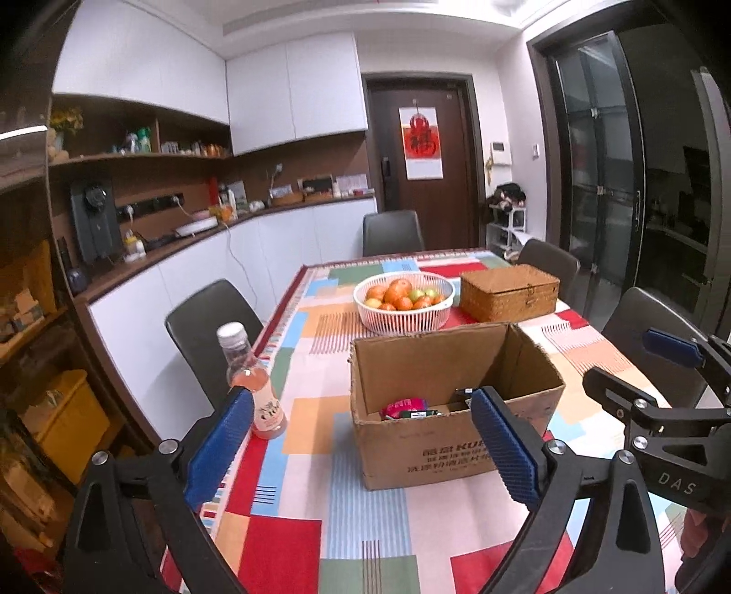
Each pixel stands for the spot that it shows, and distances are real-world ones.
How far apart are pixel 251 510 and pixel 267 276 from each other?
1953mm

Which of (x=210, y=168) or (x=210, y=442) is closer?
(x=210, y=442)

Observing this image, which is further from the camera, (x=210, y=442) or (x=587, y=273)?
(x=587, y=273)

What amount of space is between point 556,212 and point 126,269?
2484mm

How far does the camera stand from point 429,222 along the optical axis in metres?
2.46

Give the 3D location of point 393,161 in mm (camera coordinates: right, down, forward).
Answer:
(274, -1302, 2202)

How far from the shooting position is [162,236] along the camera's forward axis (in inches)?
51.34

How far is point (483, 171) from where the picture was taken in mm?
2058

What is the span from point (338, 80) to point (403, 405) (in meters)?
2.09

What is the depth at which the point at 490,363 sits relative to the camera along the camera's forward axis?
15.52 inches

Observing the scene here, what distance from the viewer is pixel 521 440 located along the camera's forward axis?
0.243 ft

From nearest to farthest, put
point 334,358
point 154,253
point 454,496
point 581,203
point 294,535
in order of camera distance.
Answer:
point 294,535 < point 454,496 < point 334,358 < point 154,253 < point 581,203

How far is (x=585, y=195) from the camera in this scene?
1.29 meters

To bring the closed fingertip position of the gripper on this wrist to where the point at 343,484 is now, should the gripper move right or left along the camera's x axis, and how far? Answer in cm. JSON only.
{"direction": "left", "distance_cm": 2.5}

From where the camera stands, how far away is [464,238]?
2.52 meters

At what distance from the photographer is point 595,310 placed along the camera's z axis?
140.9cm

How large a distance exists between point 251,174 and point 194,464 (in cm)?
247.2

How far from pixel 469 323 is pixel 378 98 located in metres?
2.27

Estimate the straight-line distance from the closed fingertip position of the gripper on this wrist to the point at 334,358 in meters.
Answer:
0.48

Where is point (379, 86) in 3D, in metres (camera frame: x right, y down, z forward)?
(0.154, -1.957, 1.866)

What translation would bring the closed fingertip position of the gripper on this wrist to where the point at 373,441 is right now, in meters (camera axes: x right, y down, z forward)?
(0.011, 0.093, 0.125)

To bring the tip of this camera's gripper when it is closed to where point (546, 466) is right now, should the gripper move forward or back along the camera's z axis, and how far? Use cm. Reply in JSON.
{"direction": "back", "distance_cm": 6.9}

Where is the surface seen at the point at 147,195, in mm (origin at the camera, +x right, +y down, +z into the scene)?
(-1262, -678, 1189)

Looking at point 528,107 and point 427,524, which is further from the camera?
point 528,107

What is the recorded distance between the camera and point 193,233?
1.22m

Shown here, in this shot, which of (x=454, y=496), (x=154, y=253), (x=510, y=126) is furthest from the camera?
(x=510, y=126)

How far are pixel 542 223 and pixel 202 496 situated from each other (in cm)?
230.3
